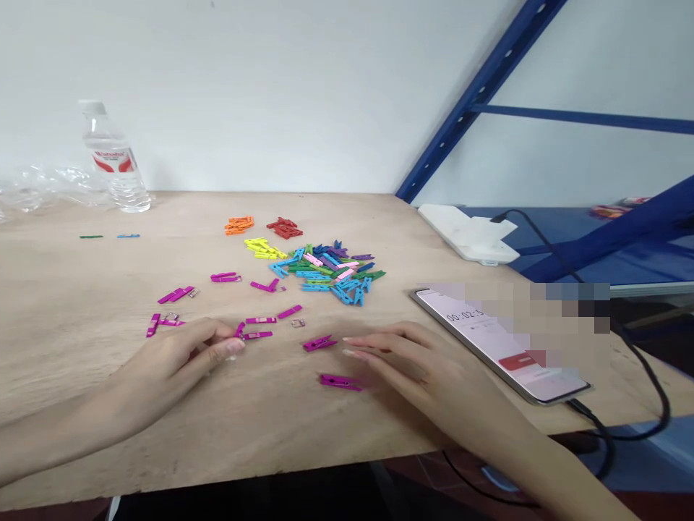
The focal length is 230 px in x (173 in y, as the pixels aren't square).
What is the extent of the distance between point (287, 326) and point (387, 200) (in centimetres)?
54.9

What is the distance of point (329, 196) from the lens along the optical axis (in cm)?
62.3

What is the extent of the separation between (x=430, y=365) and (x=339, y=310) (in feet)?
0.407

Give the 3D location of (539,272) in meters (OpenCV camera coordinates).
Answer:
(0.276, 0.023, 0.507)

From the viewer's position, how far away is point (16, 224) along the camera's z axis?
0.701ft

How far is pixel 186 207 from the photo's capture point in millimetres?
398

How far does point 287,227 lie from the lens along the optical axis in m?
0.427

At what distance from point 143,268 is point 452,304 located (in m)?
0.424

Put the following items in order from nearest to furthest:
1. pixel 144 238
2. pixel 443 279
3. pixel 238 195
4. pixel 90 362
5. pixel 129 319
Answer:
pixel 90 362, pixel 129 319, pixel 144 238, pixel 443 279, pixel 238 195

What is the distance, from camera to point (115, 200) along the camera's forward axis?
318mm

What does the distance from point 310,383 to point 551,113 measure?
0.759m

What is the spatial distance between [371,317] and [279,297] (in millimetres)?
116

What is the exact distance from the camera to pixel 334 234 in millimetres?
457

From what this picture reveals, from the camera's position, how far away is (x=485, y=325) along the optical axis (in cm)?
35.7

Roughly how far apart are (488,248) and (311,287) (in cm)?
33.5

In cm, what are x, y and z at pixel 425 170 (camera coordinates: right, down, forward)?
(17.6, -29.6, 68.4)

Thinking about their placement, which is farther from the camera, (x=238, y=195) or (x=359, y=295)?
(x=238, y=195)

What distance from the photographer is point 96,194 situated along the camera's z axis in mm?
315

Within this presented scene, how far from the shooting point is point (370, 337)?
23.4cm

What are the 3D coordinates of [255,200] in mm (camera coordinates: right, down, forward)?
(-205, -187, 501)

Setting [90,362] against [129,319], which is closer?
[90,362]

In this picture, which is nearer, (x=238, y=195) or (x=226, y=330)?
(x=226, y=330)

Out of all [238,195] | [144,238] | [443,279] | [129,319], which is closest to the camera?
[129,319]
